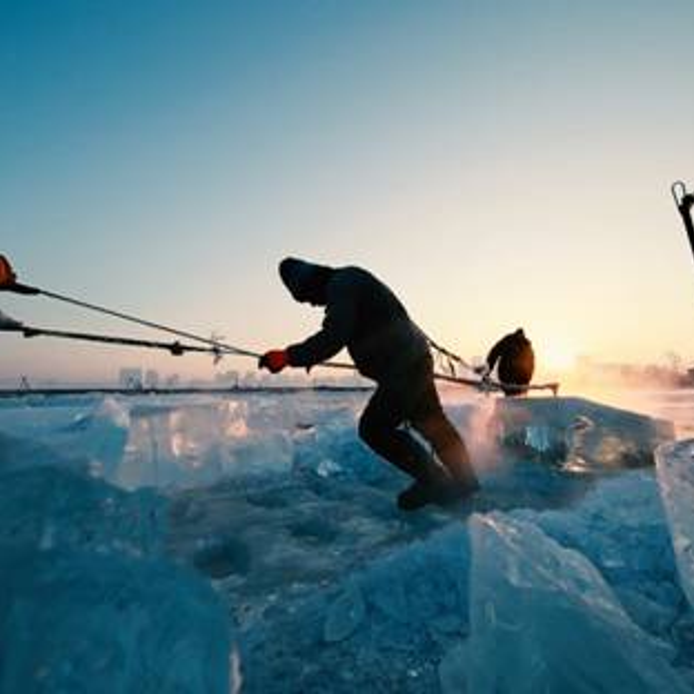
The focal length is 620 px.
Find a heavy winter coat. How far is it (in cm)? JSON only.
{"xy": [354, 321], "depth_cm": 344.9}
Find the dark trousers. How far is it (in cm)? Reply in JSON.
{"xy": [421, 419], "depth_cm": 361.6}
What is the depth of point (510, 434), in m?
5.345
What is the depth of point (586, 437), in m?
5.080
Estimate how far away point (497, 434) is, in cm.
541.9
